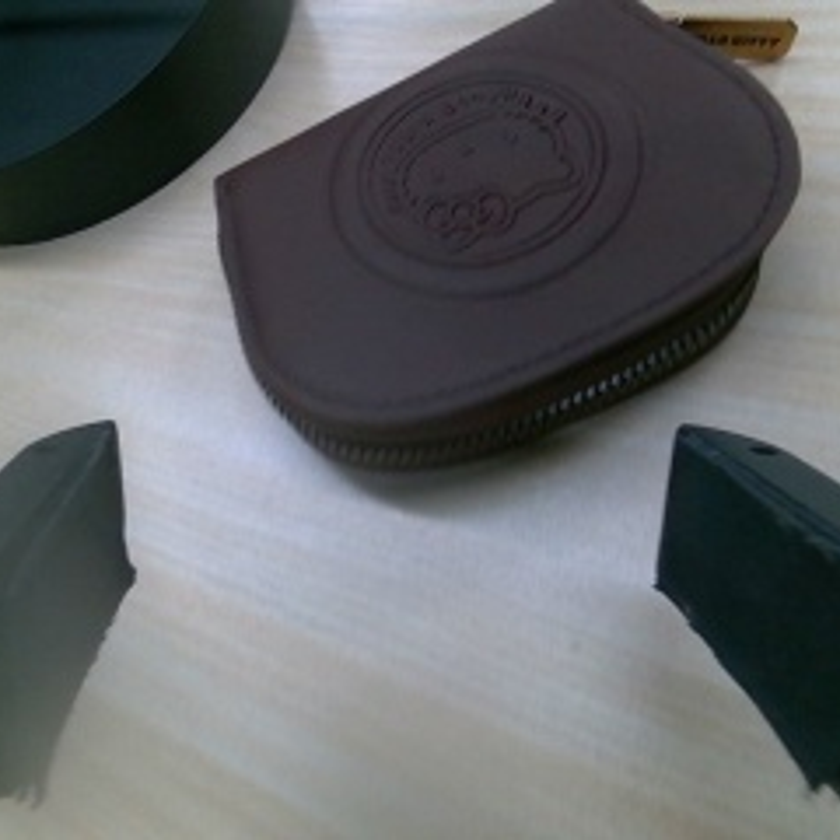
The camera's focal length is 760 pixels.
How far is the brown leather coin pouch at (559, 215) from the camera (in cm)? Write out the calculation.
True size ≈ 10.7 cm
Edge pixels: (255, 373), (774, 104)
Size in pixels = √((774 − 255)² + (373 − 104)²) = 585 px
Depth = focal length × true size / size in pixels = 760 × 10.7 / 585 = 13.9 cm
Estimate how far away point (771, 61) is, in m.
0.170
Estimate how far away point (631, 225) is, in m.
0.135
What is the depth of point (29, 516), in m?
0.075
